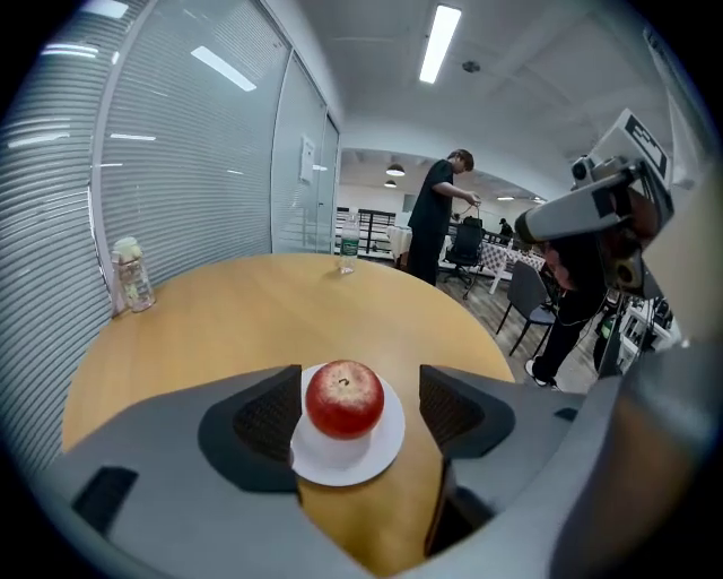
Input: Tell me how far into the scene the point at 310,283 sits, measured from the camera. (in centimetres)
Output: 50.4cm
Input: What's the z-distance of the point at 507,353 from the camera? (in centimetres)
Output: 130.4cm
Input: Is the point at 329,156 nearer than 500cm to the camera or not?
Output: yes
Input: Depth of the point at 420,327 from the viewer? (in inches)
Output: 14.2in
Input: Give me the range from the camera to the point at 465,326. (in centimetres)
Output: 37.4cm
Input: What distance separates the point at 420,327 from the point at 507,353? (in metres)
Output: 1.701m
